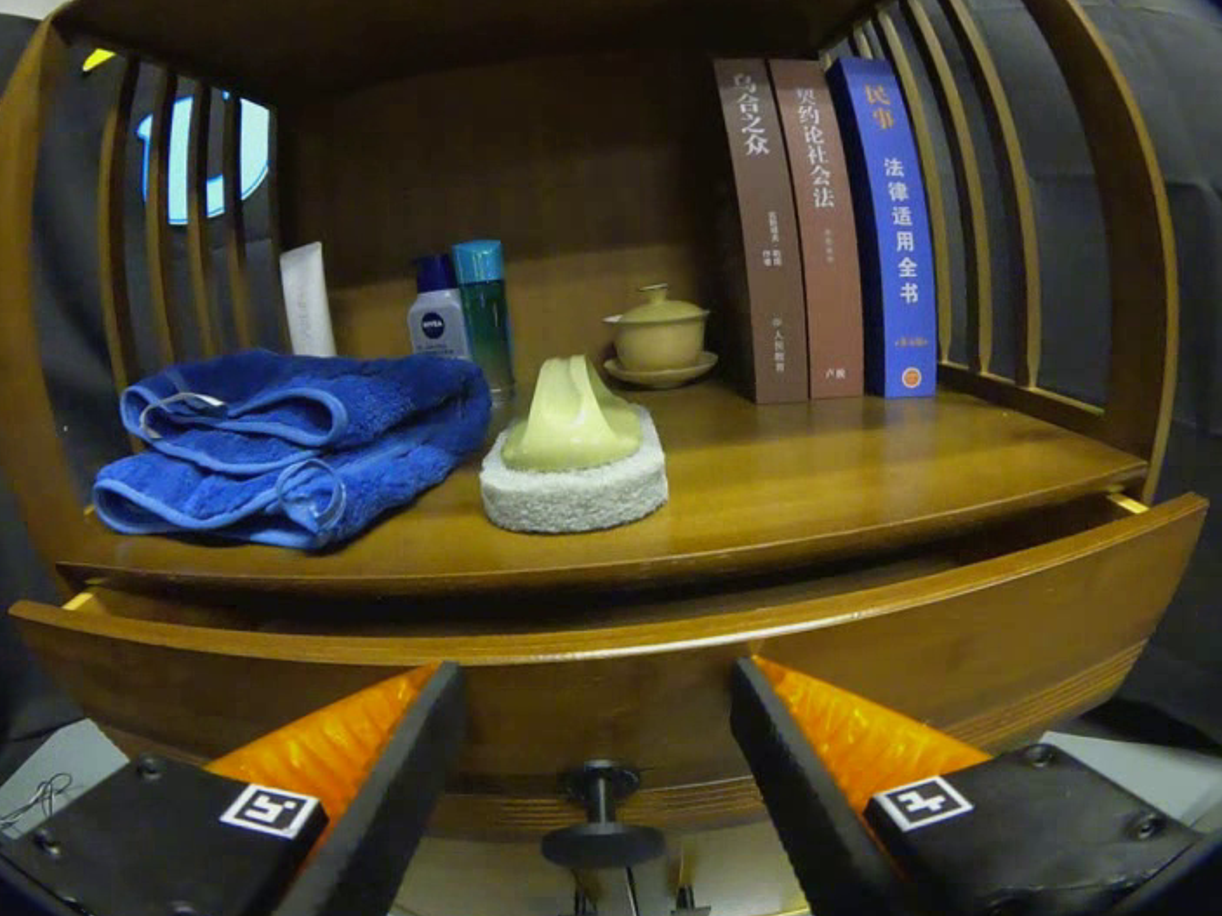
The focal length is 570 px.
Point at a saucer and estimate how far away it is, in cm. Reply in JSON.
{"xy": [673, 378], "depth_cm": 40.4}
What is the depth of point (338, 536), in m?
0.195
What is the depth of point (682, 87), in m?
0.417
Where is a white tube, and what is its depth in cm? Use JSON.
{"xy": [301, 261], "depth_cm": 38.9}
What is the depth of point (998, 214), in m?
0.275
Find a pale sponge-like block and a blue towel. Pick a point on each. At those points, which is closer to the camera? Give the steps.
Pale sponge-like block: at (579, 499), depth ~ 19.5 cm
Blue towel: at (301, 444), depth ~ 22.1 cm
Depths: 19.5 < 22.1
Closer: pale sponge-like block
